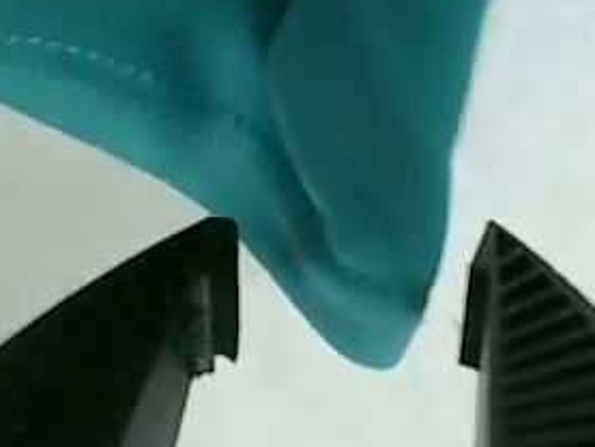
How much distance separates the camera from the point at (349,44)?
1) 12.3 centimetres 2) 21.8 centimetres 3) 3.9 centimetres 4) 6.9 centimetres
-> 1
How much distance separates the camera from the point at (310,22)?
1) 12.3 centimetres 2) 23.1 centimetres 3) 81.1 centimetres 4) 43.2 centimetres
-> 1
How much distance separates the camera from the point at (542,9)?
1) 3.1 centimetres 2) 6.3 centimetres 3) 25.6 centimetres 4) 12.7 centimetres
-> 4
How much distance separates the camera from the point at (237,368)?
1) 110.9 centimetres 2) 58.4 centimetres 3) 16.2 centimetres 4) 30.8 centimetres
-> 3
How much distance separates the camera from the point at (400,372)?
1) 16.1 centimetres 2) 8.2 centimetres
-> 1
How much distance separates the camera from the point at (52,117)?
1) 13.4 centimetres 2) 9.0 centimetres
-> 1
